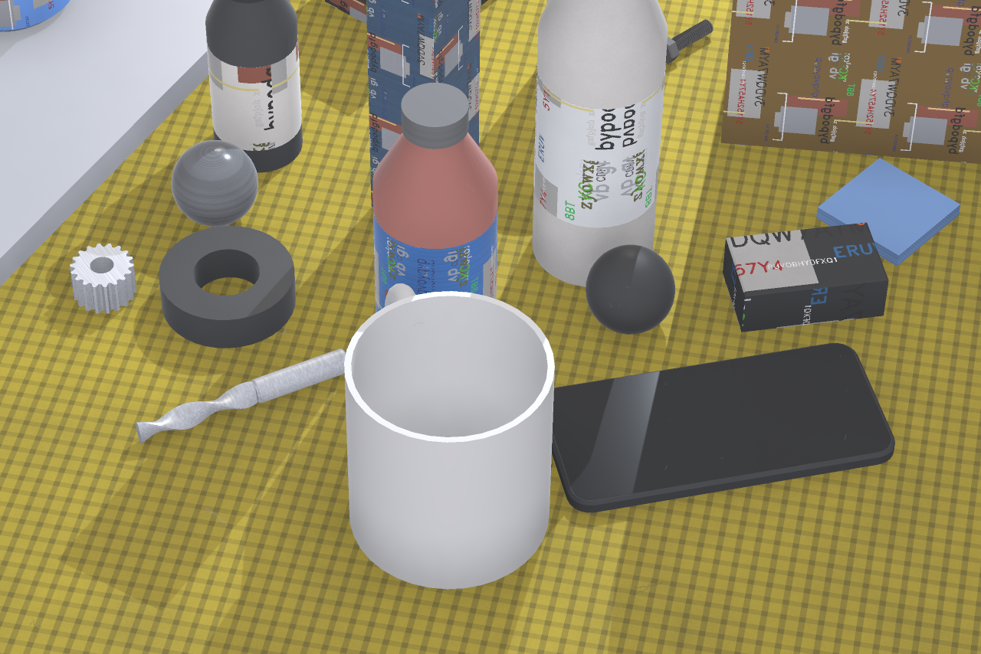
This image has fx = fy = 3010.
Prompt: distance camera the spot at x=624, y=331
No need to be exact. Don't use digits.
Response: one hundred forty-three centimetres

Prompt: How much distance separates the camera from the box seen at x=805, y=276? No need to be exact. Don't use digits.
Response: one hundred forty-four centimetres

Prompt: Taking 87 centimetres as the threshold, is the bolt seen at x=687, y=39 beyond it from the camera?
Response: yep

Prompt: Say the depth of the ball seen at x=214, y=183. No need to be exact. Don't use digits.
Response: one hundred forty-six centimetres

